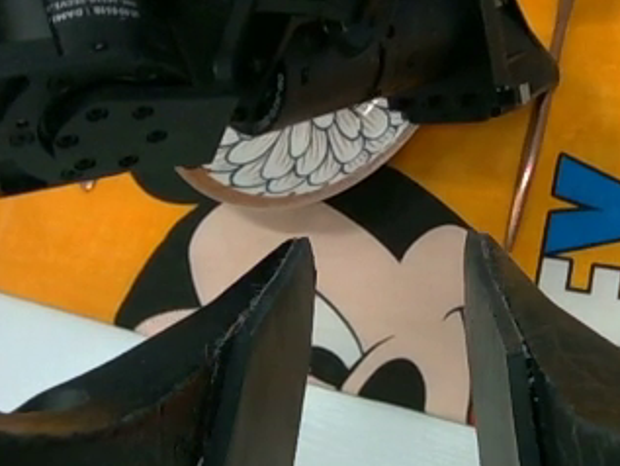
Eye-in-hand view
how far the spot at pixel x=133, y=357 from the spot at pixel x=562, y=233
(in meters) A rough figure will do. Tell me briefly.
approx 0.34 meters
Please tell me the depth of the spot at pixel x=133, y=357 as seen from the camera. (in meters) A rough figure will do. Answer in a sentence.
The depth is 0.09 meters.
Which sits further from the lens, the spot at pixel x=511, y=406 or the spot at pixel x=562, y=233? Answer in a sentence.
It's the spot at pixel x=562, y=233.
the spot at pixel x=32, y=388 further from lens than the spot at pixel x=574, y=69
yes
